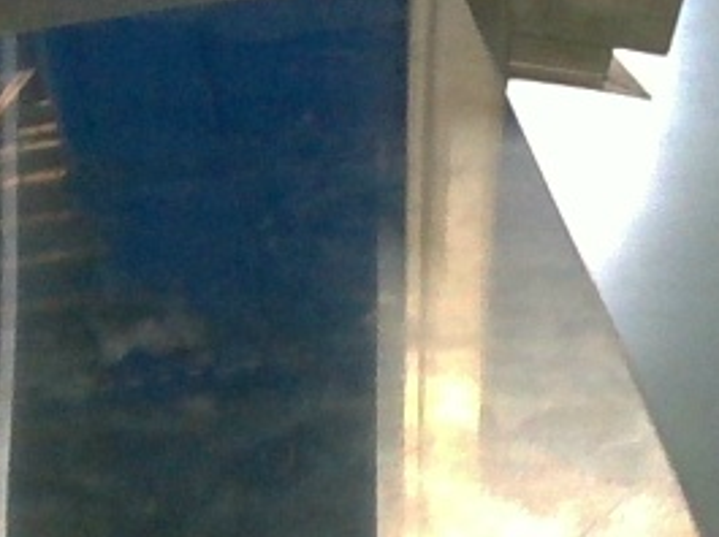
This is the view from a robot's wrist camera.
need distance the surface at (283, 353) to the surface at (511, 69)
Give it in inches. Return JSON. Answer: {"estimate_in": 22.6}
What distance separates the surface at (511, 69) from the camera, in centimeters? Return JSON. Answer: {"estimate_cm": 80.7}
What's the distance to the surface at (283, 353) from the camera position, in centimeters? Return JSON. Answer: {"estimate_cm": 27.4}
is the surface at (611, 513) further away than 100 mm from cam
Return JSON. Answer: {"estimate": true}
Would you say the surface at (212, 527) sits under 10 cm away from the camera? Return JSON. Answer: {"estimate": false}
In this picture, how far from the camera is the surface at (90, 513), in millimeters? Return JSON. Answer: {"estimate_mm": 217}
